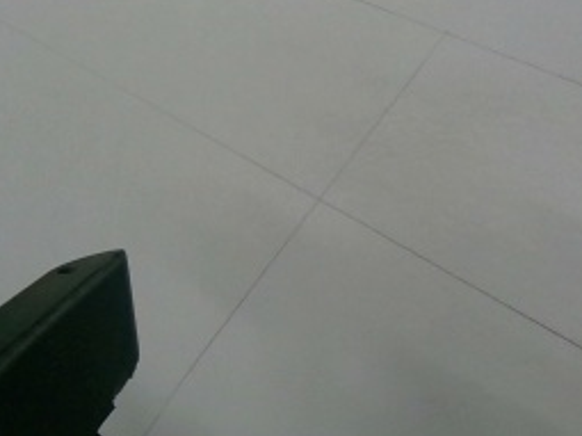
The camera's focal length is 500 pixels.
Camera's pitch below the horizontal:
61°
